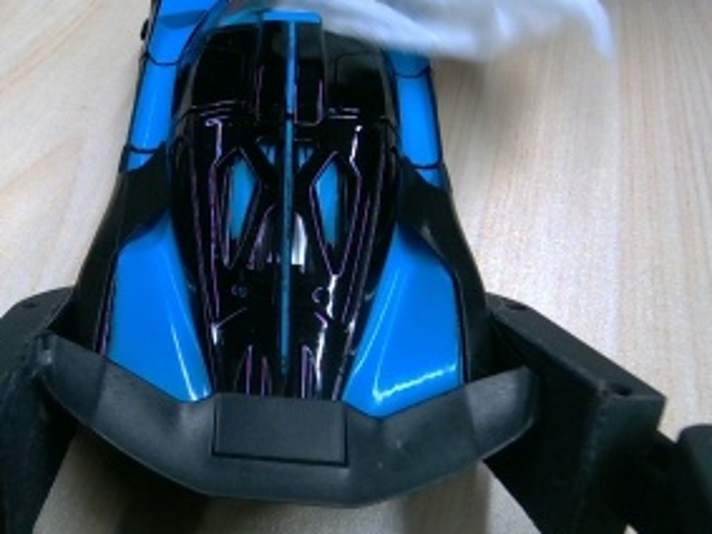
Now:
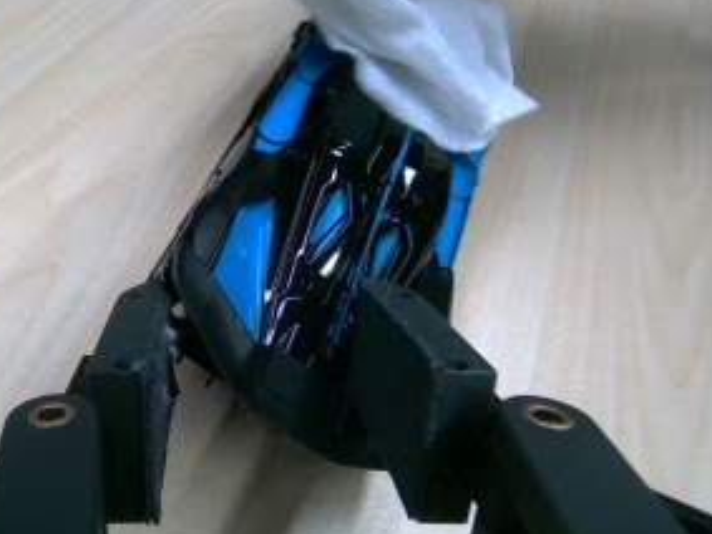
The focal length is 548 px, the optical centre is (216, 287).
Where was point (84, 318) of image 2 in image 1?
hidden
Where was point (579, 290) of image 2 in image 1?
[659, 196]
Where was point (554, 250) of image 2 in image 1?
[617, 150]
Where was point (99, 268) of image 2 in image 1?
[46, 265]
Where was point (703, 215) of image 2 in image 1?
out of view
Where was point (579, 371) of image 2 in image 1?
[678, 301]
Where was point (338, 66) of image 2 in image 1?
moved
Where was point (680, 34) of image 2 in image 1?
out of view
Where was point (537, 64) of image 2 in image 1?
out of view
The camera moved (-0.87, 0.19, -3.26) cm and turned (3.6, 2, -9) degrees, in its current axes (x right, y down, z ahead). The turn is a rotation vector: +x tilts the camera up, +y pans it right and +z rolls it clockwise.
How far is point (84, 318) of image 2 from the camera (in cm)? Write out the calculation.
Same point in image 1: hidden, so can't triangulate
Depth ≈ 14.4 cm
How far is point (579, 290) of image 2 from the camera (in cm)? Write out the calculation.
Same point in image 1: (659, 196)
Lens distortion: small
Corrected for the turn = (659, 196) rotated by (-3.6, -2, 9) degrees = (632, 299)
Disparity in x = 632 - 579 = 53 px
Pixels from centre = 632 - 216 = 416 px
Depth = (focal length × move right - pixels from centre × move ahead) / disparity = (548 × (-0.87) - 416 × (-3.26)) / 53 = (-476.76 - (-1356.16)) / 53 = 879.4 / 53 = 16.6 cm
